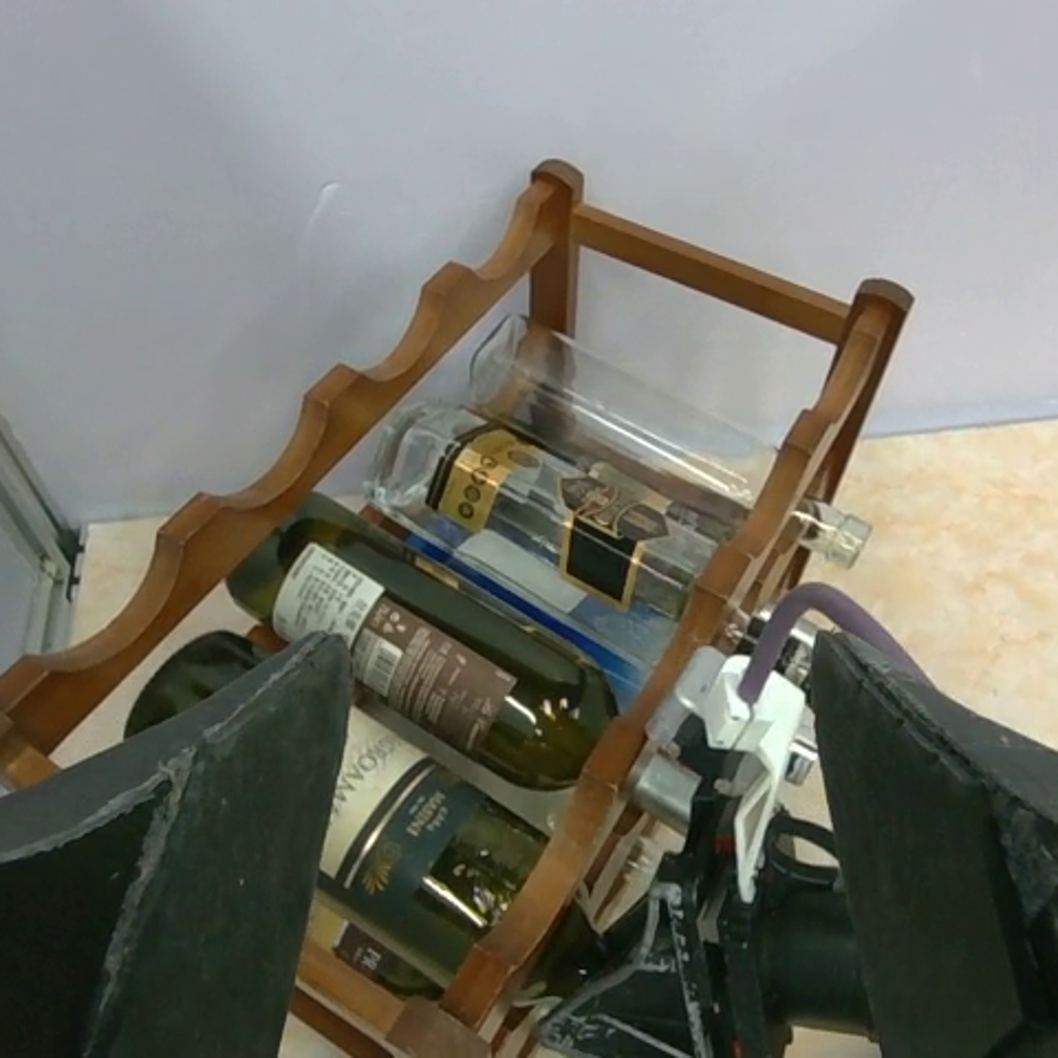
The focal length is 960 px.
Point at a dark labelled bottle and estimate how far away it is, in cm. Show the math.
Pixel: (481, 677)
Edges: (386, 703), (458, 587)
Apparent size = √((458 - 386)² + (703 - 587)²) = 137 px
Real size ≈ 6.5 cm
Distance from the camera = focal length × real size / apparent size = 960 × 6.5 / 137 = 45.5 cm
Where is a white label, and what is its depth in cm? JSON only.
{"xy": [331, 594], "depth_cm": 46.0}
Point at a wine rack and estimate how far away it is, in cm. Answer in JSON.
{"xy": [14, 717], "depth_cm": 34.2}
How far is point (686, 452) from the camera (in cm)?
55.7
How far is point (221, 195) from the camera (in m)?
0.556
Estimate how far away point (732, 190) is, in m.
0.620
